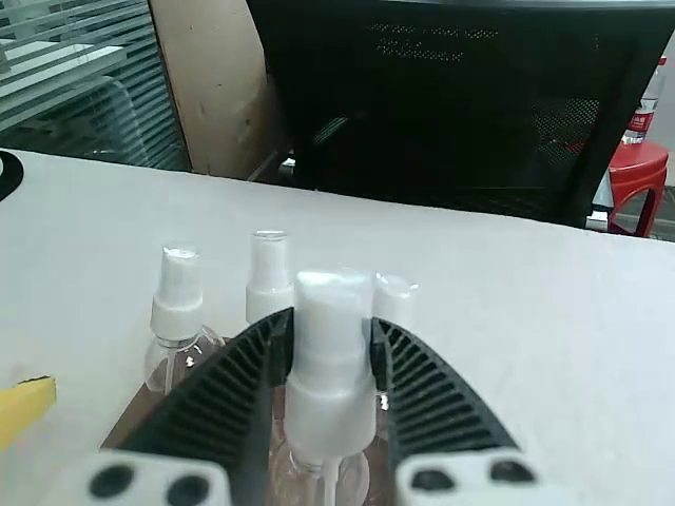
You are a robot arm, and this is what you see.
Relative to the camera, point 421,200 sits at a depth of 69.8 cm.
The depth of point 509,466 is 7.7 cm.
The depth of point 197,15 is 106.9 cm.
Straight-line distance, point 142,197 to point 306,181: 27.3 cm.
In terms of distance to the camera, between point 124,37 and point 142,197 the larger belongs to point 124,37.
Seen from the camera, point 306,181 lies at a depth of 75.1 cm.
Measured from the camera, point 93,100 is 97.4 cm away.
